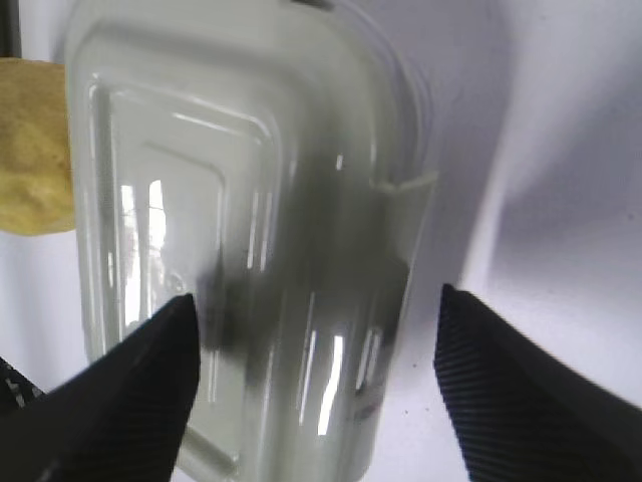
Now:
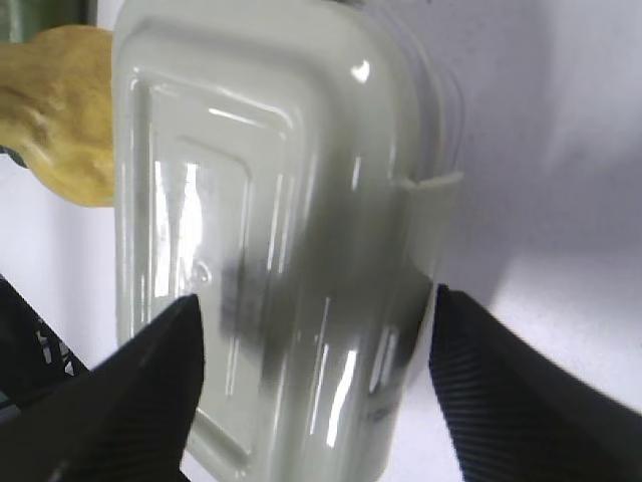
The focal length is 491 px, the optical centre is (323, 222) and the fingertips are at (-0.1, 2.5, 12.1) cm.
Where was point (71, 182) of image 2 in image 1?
[8, 212]
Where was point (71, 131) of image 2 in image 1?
[2, 160]
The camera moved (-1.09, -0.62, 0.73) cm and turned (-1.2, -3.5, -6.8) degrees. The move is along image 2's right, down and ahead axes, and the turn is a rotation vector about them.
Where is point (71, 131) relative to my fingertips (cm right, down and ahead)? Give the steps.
Same point in image 1: (2, 160)
Lens distortion: small
With the camera's turn undone = (2, 160) rotated by (1.2, 3.5, 6.8) degrees = (52, 117)
Disparity in x = 52 - 71 = -19 px
Pixels from centre = 52 - 323 = -271 px
Depth = (focal length · move right - pixels from centre · move ahead) / disparity = (491 · (-1.09) - (-271) · 0.73) / (-19) = (-535.19 - (-197.83)) / (-19) = -337.36 / (-19) = 17.8 cm
Right of the camera = (x - centre x) · depth / focal length = (71 - 323) · 17.8 / 491 = -9.1 cm
Down from the camera = (y - centre y) · depth / focal length = (131 - 222) · 17.8 / 491 = -3.3 cm
From the fingertips = (right, down, depth) - fingertips = (-9.1, -3.3, 17.8) - (-0.1, 2.5, 12.1) = (-9.0, -5.8, 5.7) cm
If I closed now, would that point be between the fingertips? no
